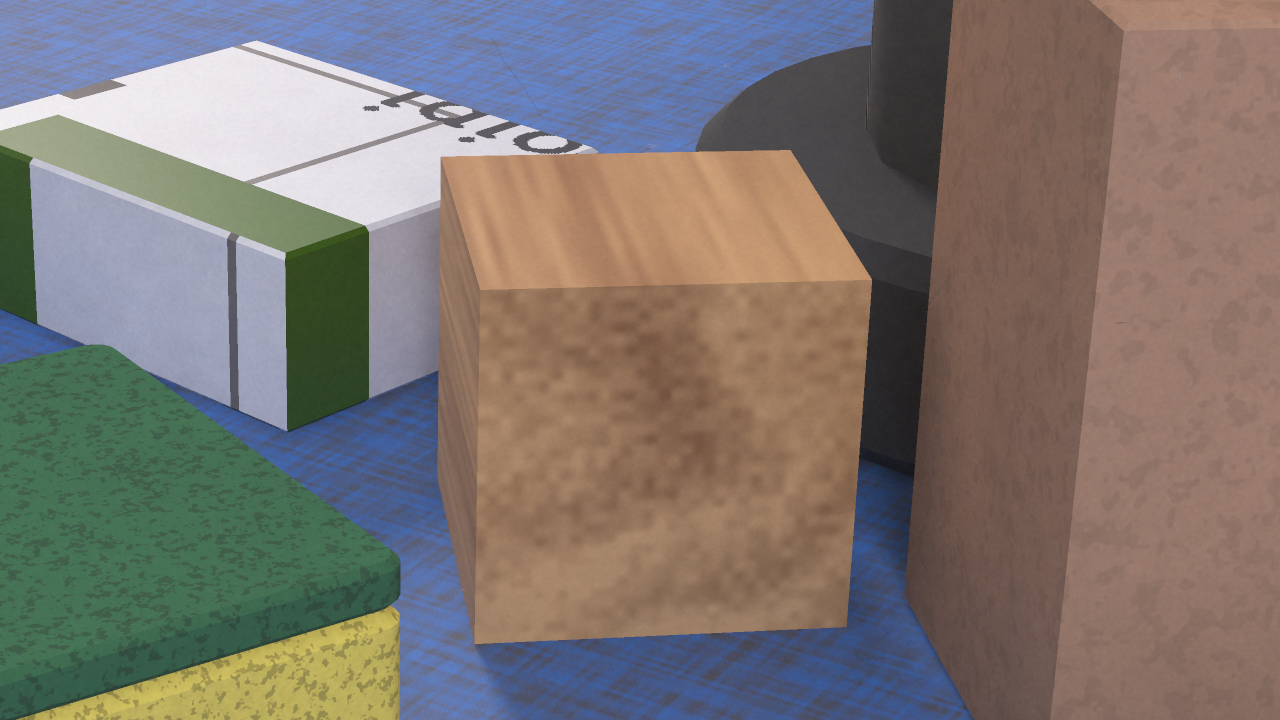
Let me know the depth of the block at 647,394. In cm, please.
About 36.8 cm
How much distance separates the camera from the box at 242,225? In cm, please.
About 43.5 cm
quick q: the spot at 659,645 farther from cam than the spot at 301,708? (Y/N)
Y
The spot at 103,547 or the spot at 12,15, which one's closer?
The spot at 103,547
distance from the block at 647,394 to the box at 242,225? In cm, please.
About 9.3 cm
